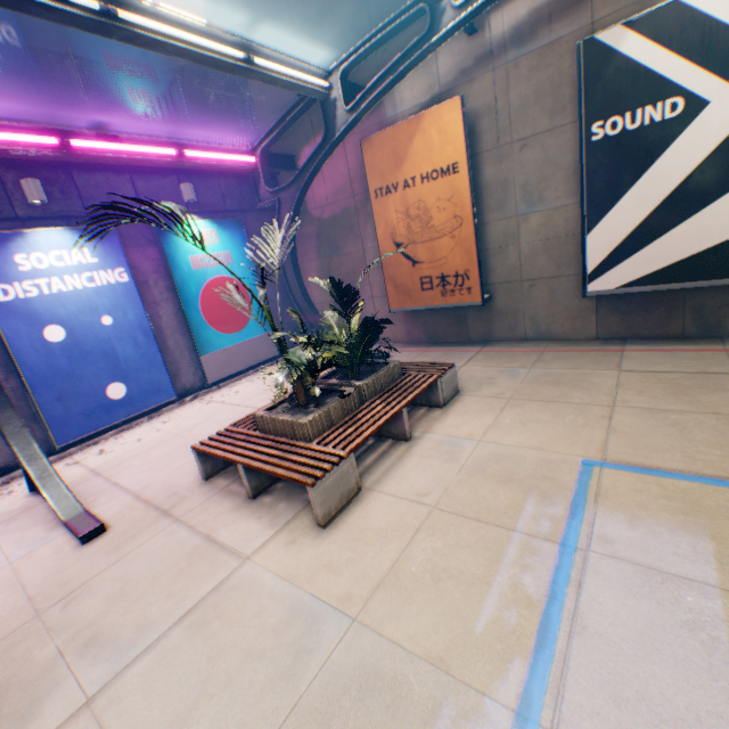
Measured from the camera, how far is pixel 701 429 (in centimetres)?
451

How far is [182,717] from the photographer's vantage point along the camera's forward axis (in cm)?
259

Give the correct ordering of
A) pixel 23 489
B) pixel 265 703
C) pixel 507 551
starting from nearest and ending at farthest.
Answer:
1. pixel 265 703
2. pixel 507 551
3. pixel 23 489

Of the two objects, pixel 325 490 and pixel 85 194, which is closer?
pixel 325 490

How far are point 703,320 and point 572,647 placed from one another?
7.52 meters

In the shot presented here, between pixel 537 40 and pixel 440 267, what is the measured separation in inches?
182

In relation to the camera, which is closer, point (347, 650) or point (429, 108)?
point (347, 650)

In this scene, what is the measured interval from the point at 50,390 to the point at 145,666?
269 inches

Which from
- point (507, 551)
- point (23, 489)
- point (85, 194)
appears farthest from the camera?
point (85, 194)

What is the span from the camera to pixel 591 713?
7.14ft

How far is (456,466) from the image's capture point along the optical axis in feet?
15.7

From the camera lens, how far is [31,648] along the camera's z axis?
338 centimetres

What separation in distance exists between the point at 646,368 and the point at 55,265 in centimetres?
1164

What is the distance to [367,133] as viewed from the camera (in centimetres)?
984

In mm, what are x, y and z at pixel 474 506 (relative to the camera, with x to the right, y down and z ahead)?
(1211, 1562, 4016)

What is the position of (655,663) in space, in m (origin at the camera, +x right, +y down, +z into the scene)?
(1.87, 1.93, 2.35)

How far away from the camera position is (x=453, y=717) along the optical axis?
7.51 feet

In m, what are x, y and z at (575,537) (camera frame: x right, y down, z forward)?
(1.96, 1.60, 3.38)

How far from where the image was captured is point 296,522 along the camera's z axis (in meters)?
4.34

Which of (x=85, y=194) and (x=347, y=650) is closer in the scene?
(x=347, y=650)

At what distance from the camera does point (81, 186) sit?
26.2 feet

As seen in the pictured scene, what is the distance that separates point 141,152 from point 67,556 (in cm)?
800

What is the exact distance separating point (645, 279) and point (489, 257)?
10.9 feet
